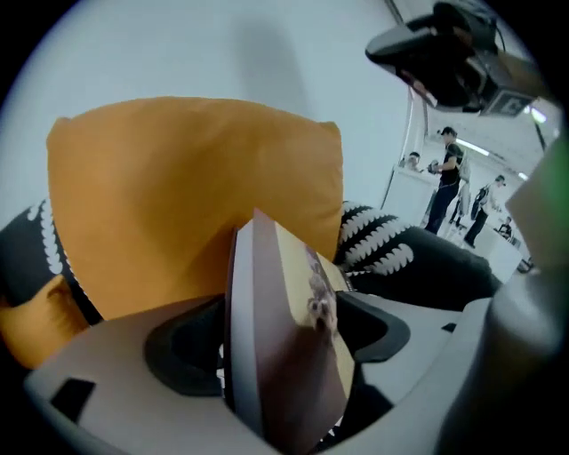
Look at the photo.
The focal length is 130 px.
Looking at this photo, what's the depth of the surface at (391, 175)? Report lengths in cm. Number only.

121.2

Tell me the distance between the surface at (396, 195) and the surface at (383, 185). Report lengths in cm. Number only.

24.3

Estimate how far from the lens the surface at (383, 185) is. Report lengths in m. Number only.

1.197

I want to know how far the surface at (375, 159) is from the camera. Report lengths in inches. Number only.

36.3

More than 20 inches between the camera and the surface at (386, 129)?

Yes.

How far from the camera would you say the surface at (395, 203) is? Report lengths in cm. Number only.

127.4

